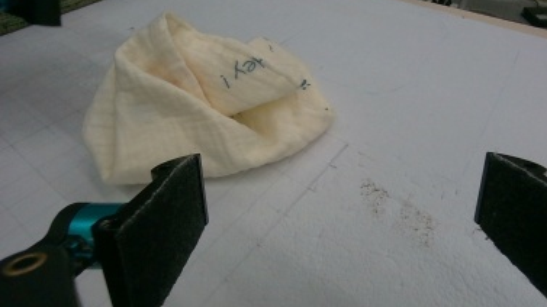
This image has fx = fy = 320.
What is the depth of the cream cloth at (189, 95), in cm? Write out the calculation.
True size: about 14.5 cm
Edge pixels: (92, 104), (315, 84)
Apparent size = sqrt((315 - 92)^2 + (104 - 84)^2) = 224 px
Distance from the camera = focal length * true size / apparent size = 320 * 14.5 / 224 = 20.7 cm
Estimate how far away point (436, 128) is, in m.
0.235
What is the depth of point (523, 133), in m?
0.230
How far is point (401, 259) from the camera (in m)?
0.165
